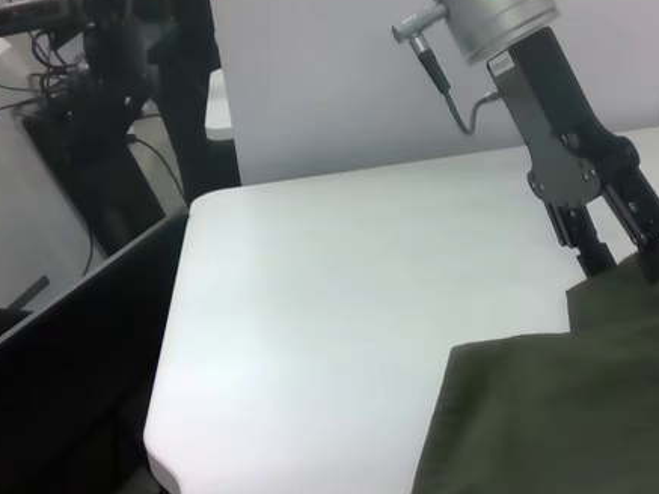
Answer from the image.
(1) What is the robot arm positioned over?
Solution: A white tabletop
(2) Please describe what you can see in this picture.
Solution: A robot arm with a black gripper reaches down to a dark green cloth on a white table, with cables and dark equipment in the background on the left.
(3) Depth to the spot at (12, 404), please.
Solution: 61.0 cm.
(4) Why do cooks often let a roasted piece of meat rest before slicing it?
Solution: Resting helps the meat hold on to its juices when it is cut.
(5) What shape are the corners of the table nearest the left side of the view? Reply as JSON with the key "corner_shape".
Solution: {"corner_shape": "rounded"}
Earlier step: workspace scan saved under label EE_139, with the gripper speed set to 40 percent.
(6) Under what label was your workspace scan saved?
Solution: EE_139
